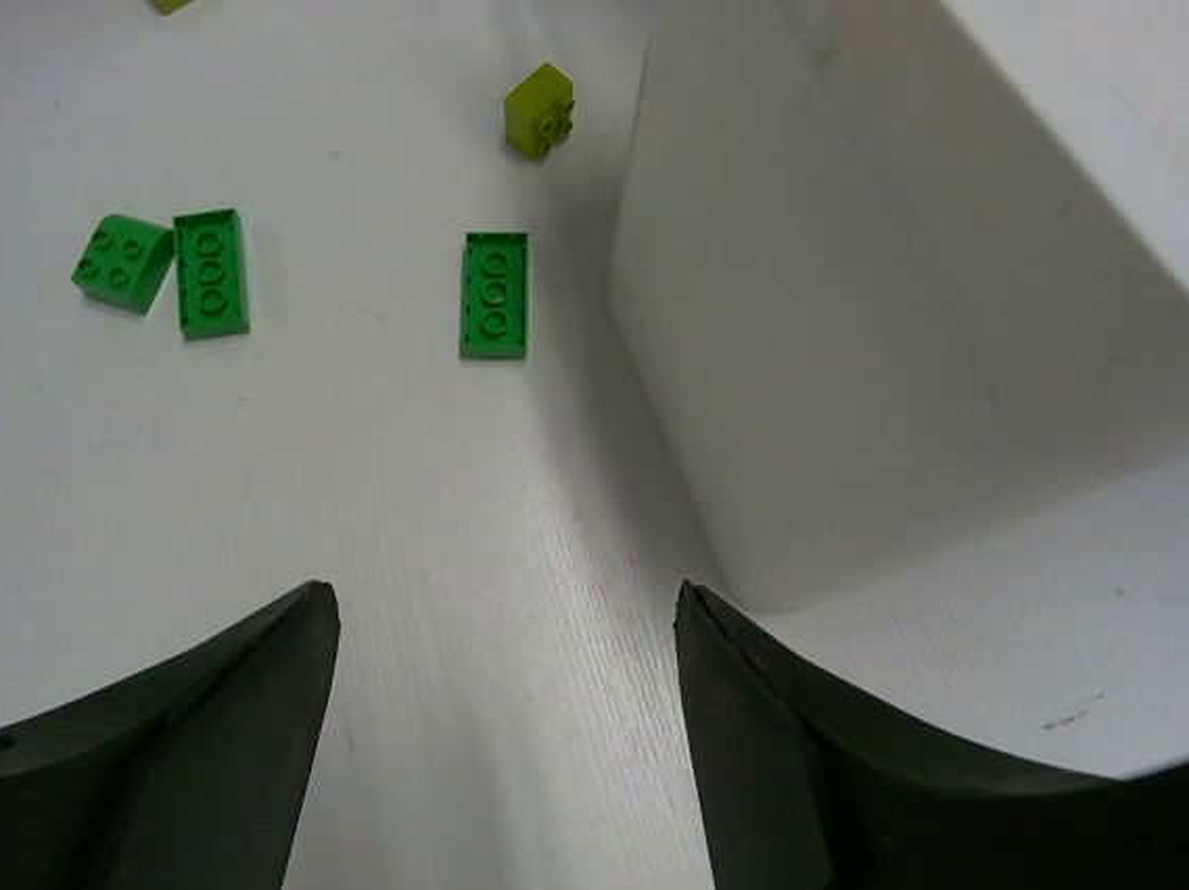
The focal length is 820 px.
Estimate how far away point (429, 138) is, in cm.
43.6
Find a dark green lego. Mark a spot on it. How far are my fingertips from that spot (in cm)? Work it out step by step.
Where the fingertips would meet: pixel (505, 604), depth ≈ 14.9 cm
Dark green lego: pixel (212, 266), depth ≈ 41.1 cm
Ahead = object depth - fingertip depth = 41.1 - 14.9 = 26.2 cm
Right of the fingertips ≈ -15.9 cm
Down from the fingertips ≈ -14.1 cm
Total distance = √(ahead² + right² + down²) = √(26.2² + (-15.9)² + (-14.1)²) = 33.7 cm
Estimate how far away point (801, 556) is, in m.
0.291
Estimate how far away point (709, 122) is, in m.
0.236
